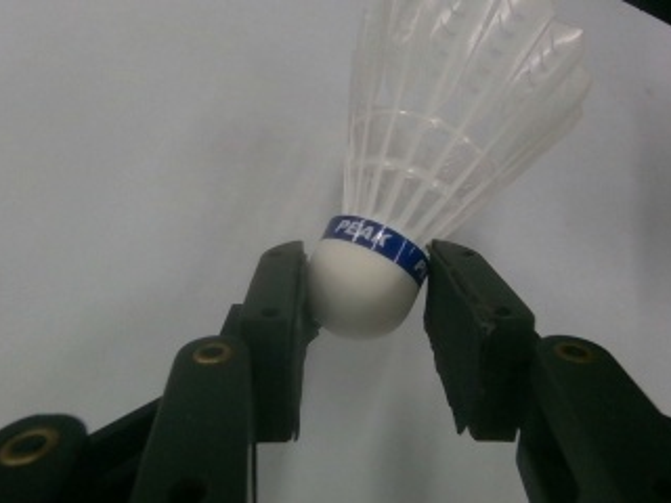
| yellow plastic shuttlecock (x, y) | yellow plastic shuttlecock not found |
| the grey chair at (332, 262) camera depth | not in view |
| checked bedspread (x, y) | not visible |
| real distance the white feather shuttlecock at (445, 126) to the point at (313, 304) | 4.6cm |
| the point at (116, 66) distance from lens | 16.4cm |
